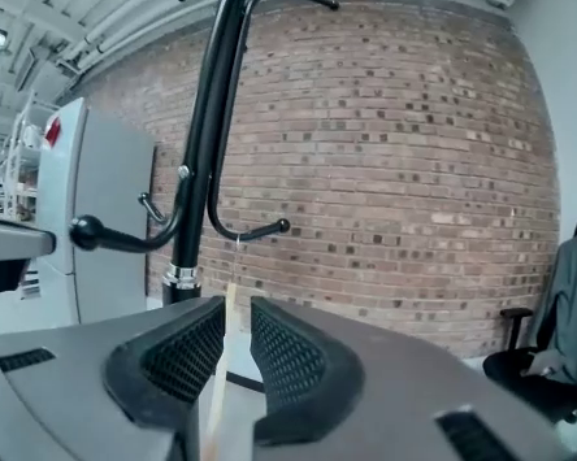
Estimate how far the pole at 207,120 lies from pixel 274,114 in the physical scene. (in mm) No need to be exact. Just the number.
883

Depth estimate for the pole at 207,120, please. (in mm) No need to be exact. Just the number.
172

What's the distance from my viewpoint to pixel 274,114, in mm? No need to be exact. Just the number.
911

Estimate the distance from the camera to pixel 216,275. (in mm) No need to be exact. Just the number.
1072

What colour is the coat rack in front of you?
The coat rack is mostly black.

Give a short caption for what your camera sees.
Gripper facing a coat rack by a brick wall

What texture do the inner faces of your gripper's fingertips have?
A grid of small raised bumps

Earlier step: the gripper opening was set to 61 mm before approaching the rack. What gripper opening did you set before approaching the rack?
I set the gripper opening to 61 mm.

